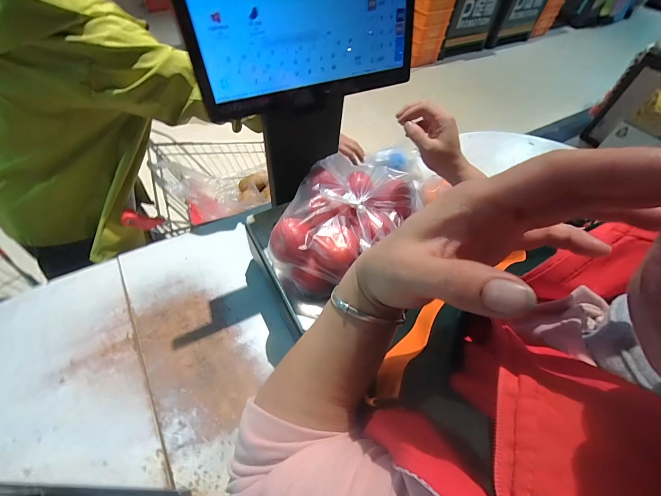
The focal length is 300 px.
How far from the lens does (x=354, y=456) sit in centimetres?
19.4

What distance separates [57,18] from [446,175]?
2.225 ft

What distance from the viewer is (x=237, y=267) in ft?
2.479

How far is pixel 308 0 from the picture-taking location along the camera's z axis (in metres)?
0.417

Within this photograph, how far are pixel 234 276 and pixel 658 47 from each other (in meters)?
2.548

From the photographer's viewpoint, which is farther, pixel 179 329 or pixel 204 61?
pixel 179 329

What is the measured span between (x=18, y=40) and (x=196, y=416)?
712 mm

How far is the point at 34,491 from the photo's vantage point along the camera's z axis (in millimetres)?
432

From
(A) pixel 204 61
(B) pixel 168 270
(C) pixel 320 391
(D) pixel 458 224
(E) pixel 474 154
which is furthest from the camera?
(E) pixel 474 154

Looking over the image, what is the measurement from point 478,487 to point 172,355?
63.0 cm

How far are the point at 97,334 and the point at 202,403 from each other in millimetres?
277

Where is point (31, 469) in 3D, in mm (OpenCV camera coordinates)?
(-489, 363, 493)

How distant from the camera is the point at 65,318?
2.100 feet

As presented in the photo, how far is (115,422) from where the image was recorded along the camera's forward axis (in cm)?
54.3

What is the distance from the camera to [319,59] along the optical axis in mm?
472

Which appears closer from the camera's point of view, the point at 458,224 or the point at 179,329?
the point at 458,224

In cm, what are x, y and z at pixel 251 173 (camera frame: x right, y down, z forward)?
(-31.7, -29.8, 120.3)

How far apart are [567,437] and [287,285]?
18.46 inches

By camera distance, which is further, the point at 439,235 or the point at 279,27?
the point at 279,27

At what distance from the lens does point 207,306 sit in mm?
683

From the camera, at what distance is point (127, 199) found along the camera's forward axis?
0.739m

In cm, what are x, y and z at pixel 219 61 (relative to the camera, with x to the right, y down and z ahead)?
(-15.2, -25.6, 41.2)

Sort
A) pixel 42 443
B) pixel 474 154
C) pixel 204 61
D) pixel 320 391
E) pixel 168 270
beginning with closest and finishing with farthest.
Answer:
pixel 320 391 → pixel 204 61 → pixel 42 443 → pixel 168 270 → pixel 474 154
